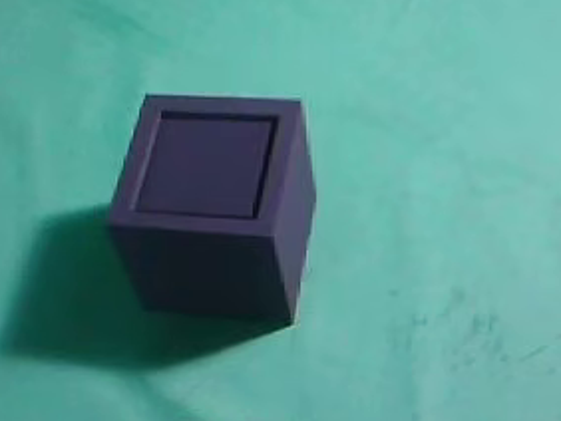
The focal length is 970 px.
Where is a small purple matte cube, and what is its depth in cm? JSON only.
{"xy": [209, 219], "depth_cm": 43.0}
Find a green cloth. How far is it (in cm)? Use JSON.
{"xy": [554, 2], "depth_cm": 57.7}
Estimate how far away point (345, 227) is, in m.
0.507
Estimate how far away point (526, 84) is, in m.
0.543
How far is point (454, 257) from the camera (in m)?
0.485
